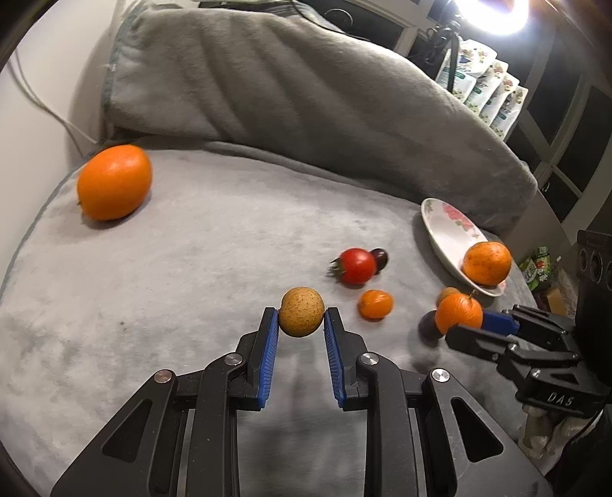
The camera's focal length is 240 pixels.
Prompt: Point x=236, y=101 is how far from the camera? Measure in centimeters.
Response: 22.8 centimeters.

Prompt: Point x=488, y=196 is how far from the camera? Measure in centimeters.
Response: 35.7 centimeters.

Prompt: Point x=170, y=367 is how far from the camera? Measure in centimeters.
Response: 10.9 centimeters.

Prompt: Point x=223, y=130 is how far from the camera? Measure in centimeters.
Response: 25.7 centimeters.

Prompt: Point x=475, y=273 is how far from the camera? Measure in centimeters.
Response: 23.7 centimeters.

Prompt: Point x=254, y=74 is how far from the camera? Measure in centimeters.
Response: 20.1 centimeters.

